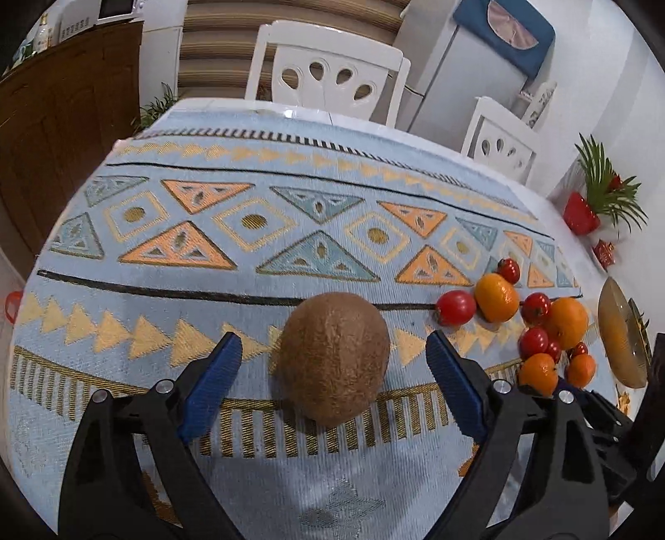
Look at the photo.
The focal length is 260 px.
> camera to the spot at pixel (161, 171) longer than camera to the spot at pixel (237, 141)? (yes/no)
No
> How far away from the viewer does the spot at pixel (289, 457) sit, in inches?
It's about 3.9 inches away.
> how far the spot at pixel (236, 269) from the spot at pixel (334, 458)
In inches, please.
Roughly 4.9 inches.
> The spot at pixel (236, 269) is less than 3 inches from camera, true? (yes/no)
No
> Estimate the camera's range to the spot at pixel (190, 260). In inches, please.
Roughly 5.8 inches.
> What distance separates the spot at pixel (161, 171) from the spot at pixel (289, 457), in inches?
My estimate is 9.5 inches.
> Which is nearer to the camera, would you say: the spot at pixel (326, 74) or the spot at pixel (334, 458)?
The closer one is the spot at pixel (334, 458).
